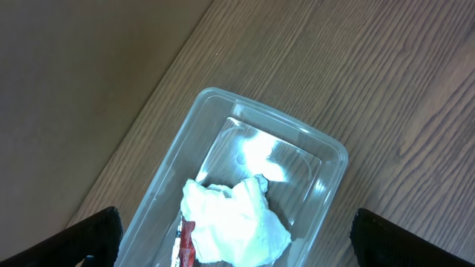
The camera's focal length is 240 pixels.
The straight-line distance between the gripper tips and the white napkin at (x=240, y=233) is 24.0 cm.
